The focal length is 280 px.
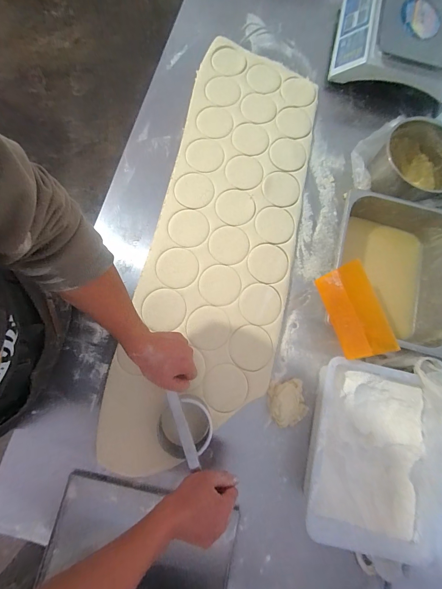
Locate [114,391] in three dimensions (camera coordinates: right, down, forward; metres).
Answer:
(-0.229, 0.206, 0.622)

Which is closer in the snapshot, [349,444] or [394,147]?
[349,444]

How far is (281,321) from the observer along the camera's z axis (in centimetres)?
65.2

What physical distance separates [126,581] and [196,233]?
585mm

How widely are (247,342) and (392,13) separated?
94.4 cm

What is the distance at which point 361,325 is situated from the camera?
548 mm

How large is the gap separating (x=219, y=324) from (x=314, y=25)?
3.048 ft

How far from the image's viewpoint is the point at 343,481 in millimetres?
573

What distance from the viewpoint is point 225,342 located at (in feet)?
2.091

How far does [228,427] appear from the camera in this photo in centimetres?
64.8

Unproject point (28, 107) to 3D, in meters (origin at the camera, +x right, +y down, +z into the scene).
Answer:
(-1.166, -1.138, 1.608)

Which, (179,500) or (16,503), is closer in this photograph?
(179,500)

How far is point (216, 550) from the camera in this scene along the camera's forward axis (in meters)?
0.592

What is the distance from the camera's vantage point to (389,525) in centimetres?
57.6

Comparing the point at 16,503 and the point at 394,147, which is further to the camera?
the point at 394,147

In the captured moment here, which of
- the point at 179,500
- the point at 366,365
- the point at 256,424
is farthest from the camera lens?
the point at 256,424

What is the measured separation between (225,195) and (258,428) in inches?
21.54

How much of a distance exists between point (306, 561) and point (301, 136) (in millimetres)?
964

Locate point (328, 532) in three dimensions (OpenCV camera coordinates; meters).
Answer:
(0.190, 0.416, 0.529)

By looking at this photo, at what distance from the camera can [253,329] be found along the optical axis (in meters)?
0.643

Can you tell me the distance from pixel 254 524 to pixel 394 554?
24.5 centimetres

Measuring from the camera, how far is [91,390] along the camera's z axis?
2.030ft

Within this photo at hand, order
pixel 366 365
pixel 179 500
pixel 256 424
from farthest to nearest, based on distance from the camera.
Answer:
pixel 256 424, pixel 366 365, pixel 179 500
